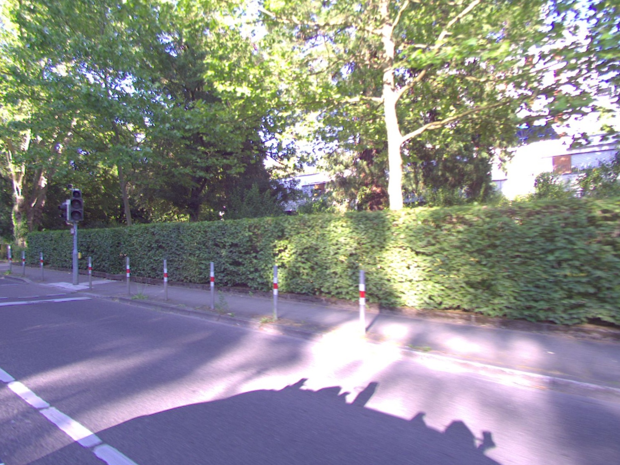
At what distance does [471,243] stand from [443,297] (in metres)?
0.99

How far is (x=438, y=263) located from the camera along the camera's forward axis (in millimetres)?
7150

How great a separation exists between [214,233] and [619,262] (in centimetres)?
836

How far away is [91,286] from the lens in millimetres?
13957

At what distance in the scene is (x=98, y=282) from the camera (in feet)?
48.7

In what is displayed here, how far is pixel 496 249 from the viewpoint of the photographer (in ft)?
21.7

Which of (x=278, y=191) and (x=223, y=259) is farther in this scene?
(x=278, y=191)

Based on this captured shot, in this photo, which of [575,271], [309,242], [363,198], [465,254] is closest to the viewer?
[575,271]

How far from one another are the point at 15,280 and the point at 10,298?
19.3 feet

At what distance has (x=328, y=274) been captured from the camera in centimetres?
853

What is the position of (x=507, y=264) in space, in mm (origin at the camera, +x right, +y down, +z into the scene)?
(3014, 474, 6454)

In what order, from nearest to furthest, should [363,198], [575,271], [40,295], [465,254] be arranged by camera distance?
[575,271] < [465,254] < [40,295] < [363,198]

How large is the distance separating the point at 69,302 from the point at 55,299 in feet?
2.70

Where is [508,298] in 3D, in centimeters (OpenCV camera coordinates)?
(304, 98, 650)

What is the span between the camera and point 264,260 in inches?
381

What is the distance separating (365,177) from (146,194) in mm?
14377

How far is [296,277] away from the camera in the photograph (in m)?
9.43

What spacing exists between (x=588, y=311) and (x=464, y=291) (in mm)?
1706

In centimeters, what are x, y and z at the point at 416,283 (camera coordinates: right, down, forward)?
(185, 87, 731)

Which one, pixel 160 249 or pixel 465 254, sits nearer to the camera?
pixel 465 254

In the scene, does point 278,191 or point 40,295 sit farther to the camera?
point 278,191

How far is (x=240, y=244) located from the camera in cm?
1014

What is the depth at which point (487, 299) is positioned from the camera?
670cm
